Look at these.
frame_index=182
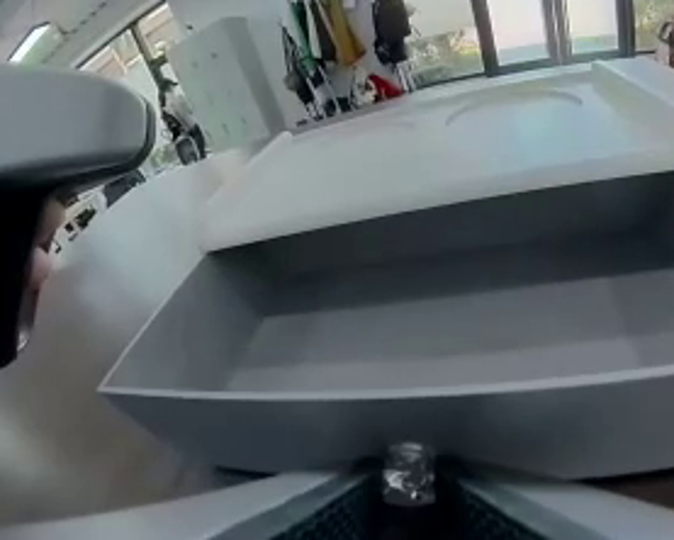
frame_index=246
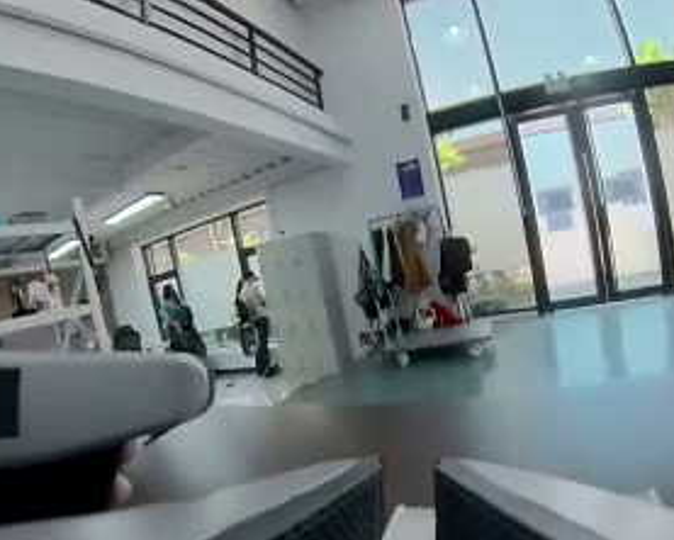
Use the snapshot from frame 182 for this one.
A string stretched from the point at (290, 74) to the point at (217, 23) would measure 3.1 ft.
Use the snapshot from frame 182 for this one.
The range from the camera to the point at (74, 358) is 1.2 ft.
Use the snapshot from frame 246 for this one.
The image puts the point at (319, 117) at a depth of 13.0 ft.
